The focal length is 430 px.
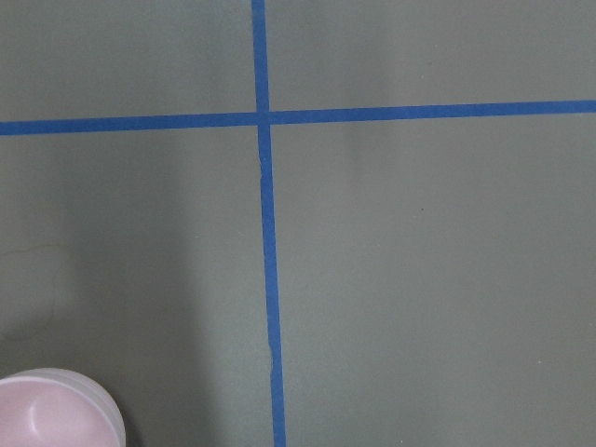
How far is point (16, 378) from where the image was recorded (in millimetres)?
281

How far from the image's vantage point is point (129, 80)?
32.5 centimetres

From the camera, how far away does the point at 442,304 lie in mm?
360

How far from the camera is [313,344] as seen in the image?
0.35 metres

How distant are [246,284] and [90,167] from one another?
0.15 m

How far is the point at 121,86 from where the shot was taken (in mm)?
325

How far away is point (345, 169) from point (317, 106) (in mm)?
54

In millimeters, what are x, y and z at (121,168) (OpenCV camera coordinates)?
(-136, -42, 330)

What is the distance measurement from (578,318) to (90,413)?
413 millimetres

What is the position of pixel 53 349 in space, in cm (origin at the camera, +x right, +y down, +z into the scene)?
(-19.3, 10.1, 33.8)

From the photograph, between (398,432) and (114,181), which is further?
(398,432)

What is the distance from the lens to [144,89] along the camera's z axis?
1.072ft

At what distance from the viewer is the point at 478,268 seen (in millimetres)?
360

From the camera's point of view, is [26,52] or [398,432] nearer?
[26,52]

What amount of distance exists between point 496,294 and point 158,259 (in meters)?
0.28

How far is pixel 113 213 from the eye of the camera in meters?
0.33

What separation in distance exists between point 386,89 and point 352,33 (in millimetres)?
51

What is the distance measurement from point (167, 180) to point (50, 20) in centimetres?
14.3

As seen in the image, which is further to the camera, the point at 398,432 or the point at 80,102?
the point at 398,432

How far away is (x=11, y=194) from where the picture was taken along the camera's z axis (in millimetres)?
325

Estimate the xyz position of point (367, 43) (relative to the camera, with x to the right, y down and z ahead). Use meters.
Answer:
(0.054, -0.140, 0.336)
